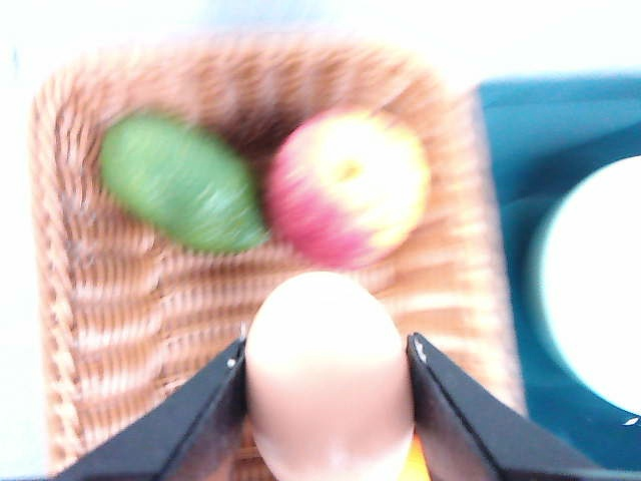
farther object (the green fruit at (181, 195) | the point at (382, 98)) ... The point at (382, 98)
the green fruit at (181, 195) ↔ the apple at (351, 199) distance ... 3.0 inches
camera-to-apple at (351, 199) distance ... 7.8 inches
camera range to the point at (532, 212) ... 11.7 inches
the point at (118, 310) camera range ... 9.0 inches
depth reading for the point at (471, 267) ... 8.8 inches
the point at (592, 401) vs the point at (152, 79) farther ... The point at (592, 401)
